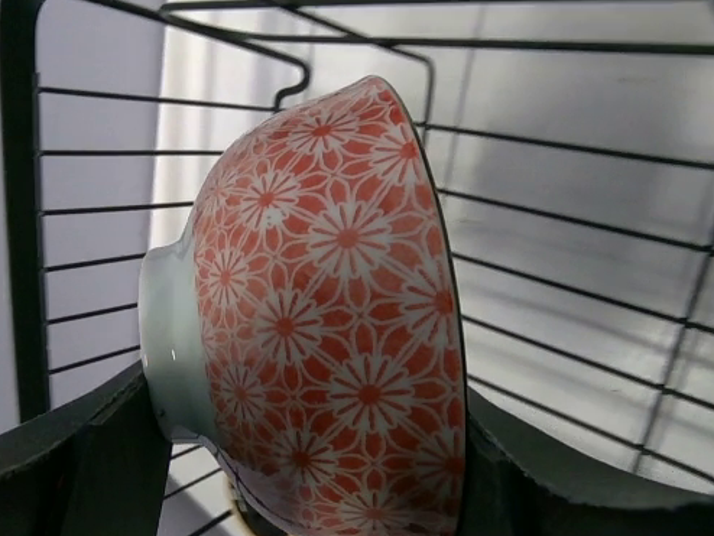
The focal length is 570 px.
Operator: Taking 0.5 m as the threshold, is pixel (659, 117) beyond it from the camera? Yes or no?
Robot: No
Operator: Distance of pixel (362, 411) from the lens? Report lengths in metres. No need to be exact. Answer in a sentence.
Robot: From where the picture was taken, pixel (362, 411) is about 0.09 m away.
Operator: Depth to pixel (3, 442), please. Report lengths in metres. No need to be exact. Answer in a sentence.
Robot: Pixel (3, 442) sits 0.08 m from the camera.
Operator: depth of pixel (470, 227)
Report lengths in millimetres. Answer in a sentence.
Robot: Pixel (470, 227) lies at roughly 269 mm from the camera.
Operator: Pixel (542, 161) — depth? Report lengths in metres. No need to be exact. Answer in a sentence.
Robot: Seen from the camera, pixel (542, 161) lies at a depth of 0.25 m.
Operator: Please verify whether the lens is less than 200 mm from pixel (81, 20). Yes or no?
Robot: No
